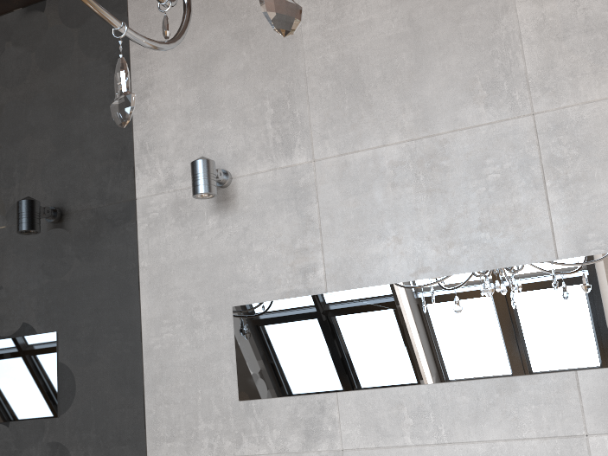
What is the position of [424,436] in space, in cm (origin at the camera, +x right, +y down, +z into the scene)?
(43, 75, 276)

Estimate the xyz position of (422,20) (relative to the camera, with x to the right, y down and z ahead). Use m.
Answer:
(0.47, -0.82, 3.02)

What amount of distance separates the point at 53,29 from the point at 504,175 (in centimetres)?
187

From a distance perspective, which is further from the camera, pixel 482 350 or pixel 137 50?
pixel 137 50

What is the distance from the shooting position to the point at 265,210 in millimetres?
3159

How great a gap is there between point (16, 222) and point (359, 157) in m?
1.31

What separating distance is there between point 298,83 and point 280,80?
0.09m

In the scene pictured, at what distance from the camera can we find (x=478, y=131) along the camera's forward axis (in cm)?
286

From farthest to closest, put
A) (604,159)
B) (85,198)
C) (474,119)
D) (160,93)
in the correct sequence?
(160,93) > (85,198) > (474,119) > (604,159)

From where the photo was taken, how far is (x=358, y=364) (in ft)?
9.49

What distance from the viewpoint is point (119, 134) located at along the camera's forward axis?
3.39m

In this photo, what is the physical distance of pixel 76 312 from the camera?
9.61 feet

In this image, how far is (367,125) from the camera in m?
3.04

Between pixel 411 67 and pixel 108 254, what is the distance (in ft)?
4.75

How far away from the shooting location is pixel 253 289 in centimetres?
312

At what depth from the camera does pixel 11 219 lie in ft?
8.83

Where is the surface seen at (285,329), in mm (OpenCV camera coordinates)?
(-72, 399, 3032)

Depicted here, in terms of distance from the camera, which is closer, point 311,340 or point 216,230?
point 311,340

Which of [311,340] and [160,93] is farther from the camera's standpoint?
[160,93]

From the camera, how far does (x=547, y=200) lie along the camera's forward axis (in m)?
2.73

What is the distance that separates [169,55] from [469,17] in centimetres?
136

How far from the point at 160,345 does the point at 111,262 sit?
16.2 inches

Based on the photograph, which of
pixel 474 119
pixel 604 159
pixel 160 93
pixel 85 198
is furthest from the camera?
pixel 160 93
